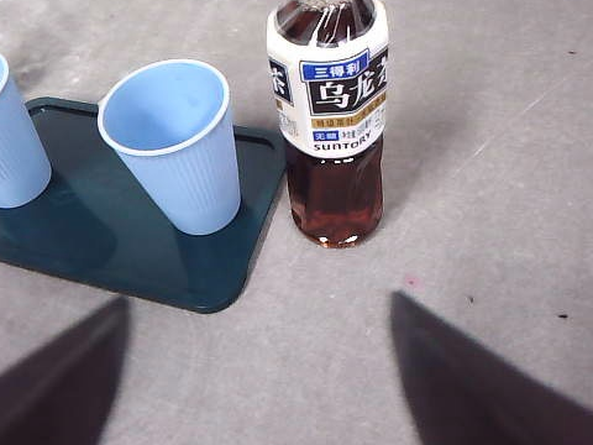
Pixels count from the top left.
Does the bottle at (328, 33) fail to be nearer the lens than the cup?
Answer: No.
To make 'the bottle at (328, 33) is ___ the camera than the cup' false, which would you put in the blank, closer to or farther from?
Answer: Farther from.
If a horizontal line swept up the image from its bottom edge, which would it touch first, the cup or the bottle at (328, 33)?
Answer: The cup.
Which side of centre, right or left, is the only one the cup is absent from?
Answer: Right.
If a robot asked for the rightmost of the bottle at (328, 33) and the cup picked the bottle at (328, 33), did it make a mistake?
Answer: No.
